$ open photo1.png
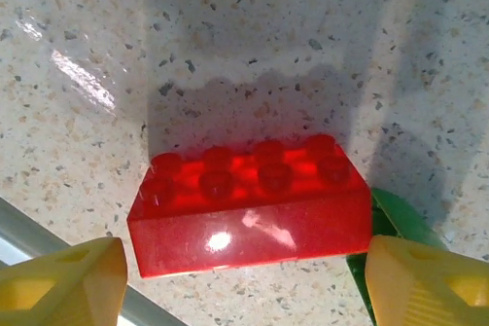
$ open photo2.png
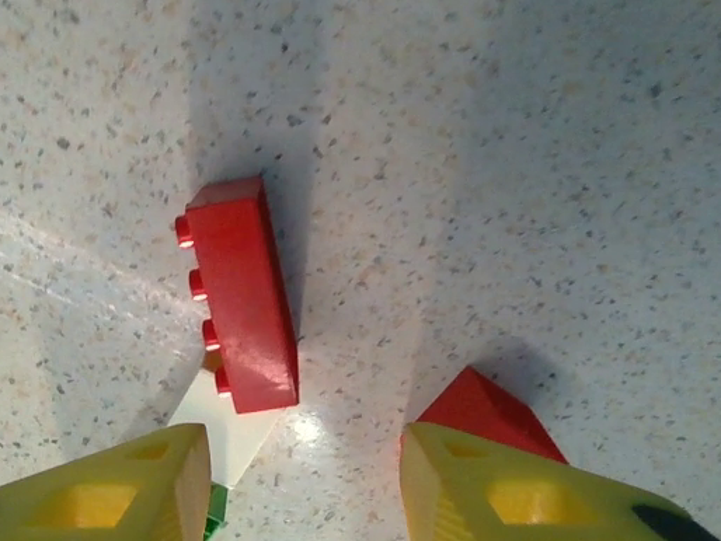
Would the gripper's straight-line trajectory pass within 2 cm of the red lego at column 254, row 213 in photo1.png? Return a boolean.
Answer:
true
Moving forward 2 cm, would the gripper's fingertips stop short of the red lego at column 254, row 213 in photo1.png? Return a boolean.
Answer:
false
